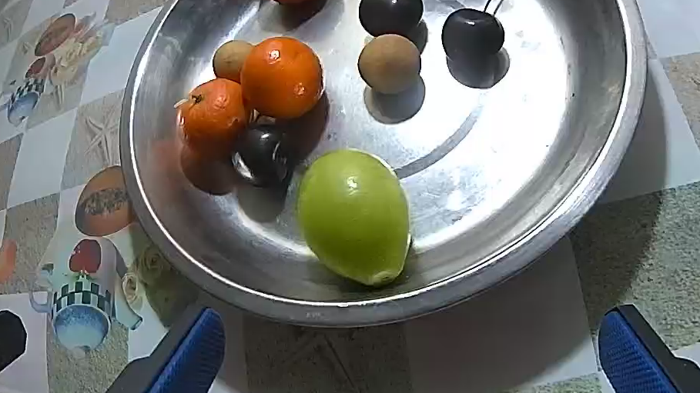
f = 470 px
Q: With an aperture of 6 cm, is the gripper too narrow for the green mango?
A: no
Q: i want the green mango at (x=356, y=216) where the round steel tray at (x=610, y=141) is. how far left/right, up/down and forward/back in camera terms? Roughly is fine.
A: 8 cm right, then 2 cm up, then 0 cm forward
